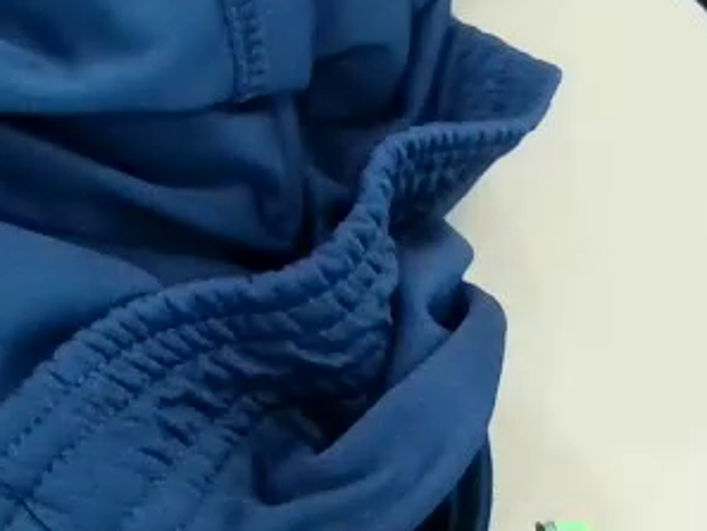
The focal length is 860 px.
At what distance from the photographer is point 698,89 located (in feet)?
0.829

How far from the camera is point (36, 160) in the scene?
0.471ft

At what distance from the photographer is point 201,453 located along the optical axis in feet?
0.427

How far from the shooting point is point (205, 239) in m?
0.158

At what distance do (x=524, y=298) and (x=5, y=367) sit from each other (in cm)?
15.2

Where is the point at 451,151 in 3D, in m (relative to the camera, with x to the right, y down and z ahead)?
(0.020, -0.023, 0.174)

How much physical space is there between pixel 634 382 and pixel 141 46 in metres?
0.169

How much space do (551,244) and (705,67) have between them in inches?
3.12

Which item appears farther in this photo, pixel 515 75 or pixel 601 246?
pixel 601 246

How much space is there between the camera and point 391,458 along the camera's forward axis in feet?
0.444

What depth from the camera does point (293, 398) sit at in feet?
0.469

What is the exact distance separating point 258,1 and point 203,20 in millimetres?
11

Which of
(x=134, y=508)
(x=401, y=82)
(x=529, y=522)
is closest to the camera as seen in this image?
(x=134, y=508)

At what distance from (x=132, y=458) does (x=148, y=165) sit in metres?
0.055

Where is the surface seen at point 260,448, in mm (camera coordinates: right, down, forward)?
(-15, 29, 136)

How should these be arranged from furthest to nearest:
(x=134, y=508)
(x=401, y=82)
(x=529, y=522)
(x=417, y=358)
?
(x=529, y=522) > (x=401, y=82) > (x=417, y=358) > (x=134, y=508)

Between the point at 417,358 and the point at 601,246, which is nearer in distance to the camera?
the point at 417,358

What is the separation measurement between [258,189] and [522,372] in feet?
0.364

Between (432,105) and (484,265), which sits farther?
(484,265)

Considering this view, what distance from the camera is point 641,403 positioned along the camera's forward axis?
0.241 m

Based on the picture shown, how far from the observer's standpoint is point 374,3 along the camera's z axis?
0.578 ft

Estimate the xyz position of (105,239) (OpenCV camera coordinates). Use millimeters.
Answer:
(-45, -5, 153)

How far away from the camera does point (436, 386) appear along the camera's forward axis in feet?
0.473
